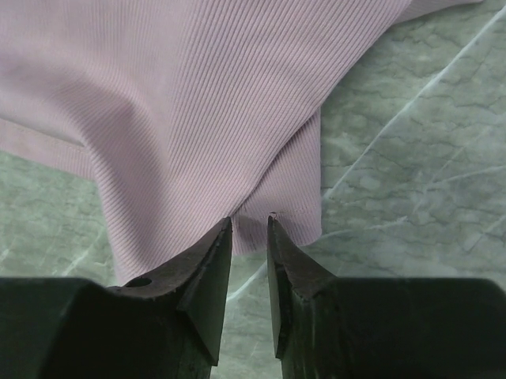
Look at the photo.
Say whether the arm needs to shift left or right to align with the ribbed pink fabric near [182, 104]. left
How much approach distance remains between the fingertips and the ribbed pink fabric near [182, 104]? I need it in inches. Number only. 1.2
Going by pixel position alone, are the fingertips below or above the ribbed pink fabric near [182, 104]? below
